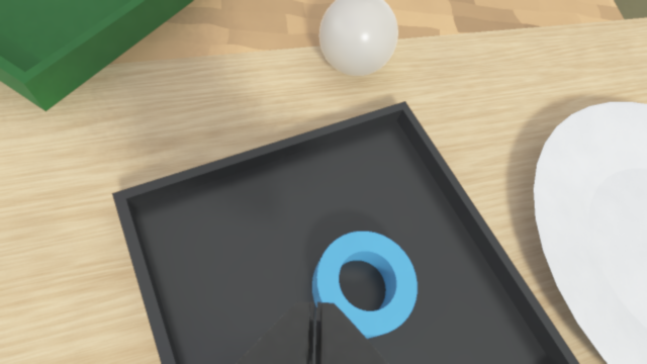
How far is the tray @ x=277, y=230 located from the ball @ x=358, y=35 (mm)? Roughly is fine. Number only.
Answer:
136
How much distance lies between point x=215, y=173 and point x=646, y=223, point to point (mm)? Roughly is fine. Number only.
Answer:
301
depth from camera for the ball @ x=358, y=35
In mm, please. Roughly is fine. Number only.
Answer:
250
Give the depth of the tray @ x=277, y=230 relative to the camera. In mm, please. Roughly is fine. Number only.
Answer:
228
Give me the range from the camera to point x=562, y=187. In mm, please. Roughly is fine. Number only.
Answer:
265
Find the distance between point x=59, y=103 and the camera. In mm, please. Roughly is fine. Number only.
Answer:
245
